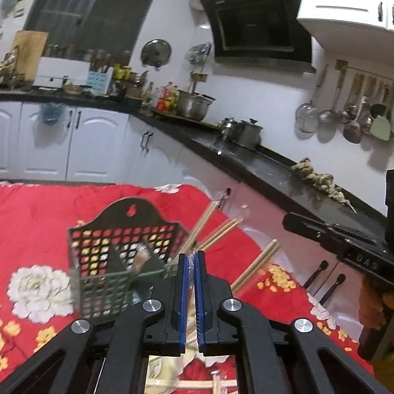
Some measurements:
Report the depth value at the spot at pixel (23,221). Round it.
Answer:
The range from the camera to the spot at pixel (23,221) is 36 centimeters.
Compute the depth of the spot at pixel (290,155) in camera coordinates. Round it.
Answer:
From the viewpoint of this photo, the spot at pixel (290,155) is 117 centimeters away.
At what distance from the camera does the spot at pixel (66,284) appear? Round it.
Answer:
In this image, the depth of the spot at pixel (66,284) is roughly 29 centimeters.
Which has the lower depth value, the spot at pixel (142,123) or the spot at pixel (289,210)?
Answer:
When the spot at pixel (142,123) and the spot at pixel (289,210) are compared by distance to the camera, the closer is the spot at pixel (289,210).
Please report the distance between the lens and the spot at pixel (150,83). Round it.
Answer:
The estimated depth of the spot at pixel (150,83) from the camera is 200 centimeters.
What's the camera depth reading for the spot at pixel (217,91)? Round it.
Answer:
The camera sees the spot at pixel (217,91) at a depth of 167 centimeters.
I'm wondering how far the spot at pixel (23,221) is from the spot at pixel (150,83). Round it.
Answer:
The segment joining the spot at pixel (150,83) and the spot at pixel (23,221) has a length of 200 centimeters.
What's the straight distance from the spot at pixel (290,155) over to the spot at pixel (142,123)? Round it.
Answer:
Measured in 3D, the distance from the spot at pixel (290,155) to the spot at pixel (142,123) is 93 centimeters.
